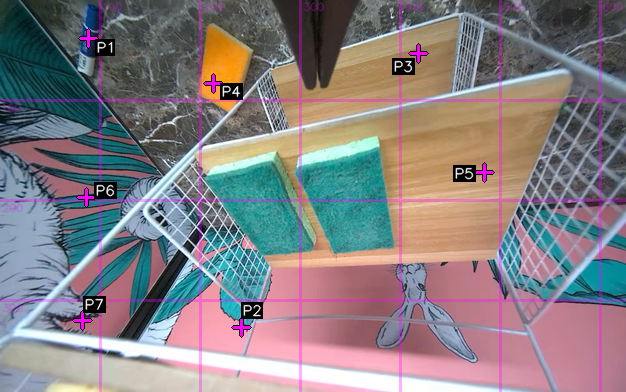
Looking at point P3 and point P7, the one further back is point P7.
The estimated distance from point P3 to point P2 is 62.0 centimeters.
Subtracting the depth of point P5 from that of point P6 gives 30.8 centimeters.
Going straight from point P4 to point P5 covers 43.7 centimeters.
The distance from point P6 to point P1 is 30.4 centimeters.
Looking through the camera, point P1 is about 38.3 centimeters away.
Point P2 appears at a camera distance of 51.9 centimeters.
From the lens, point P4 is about 40.2 centimeters away.
